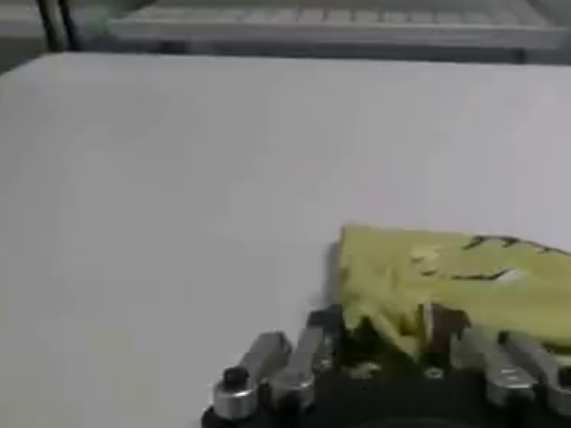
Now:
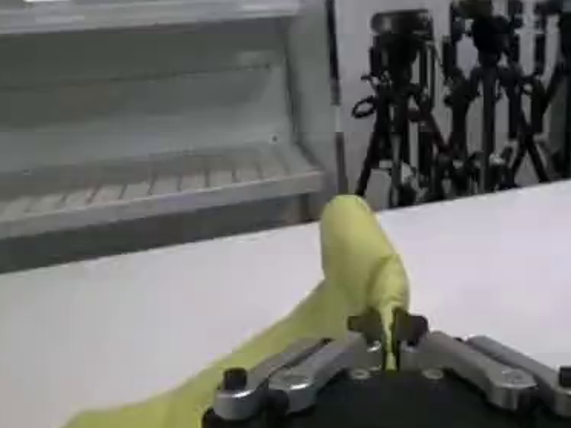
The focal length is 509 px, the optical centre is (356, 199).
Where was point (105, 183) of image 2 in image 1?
[335, 6]
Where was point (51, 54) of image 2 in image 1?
out of view
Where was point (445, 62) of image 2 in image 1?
out of view
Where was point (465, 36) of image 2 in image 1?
out of view
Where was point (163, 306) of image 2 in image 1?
[469, 110]
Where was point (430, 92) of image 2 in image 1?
out of view
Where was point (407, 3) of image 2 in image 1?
out of view
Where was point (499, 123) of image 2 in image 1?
out of view
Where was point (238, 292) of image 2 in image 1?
[546, 113]
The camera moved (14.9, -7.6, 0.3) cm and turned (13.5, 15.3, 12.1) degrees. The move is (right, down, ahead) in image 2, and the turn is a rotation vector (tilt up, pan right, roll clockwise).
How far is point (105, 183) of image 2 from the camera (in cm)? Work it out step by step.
Same point in image 1: (335, 6)
Lens distortion: small
With the camera's turn undone = (335, 6) rotated by (-13.5, -15.3, -12.1) degrees = (171, 150)
Disparity in x = 171 − 105 = 66 px
Pixels from centre = 171 − 356 = -185 px
Depth = (focal length × move right − pixels from centre × move ahead) / disparity = (509 × 14.9 − (-185) × 0.3) / 66 = (7584.1 − (-55.5)) / 66 = 7639.6 / 66 = 115.8 cm
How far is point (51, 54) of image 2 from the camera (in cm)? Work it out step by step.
Same point in image 1: out of view, so can't triangulate
Estimated depth ≈ 121.7 cm
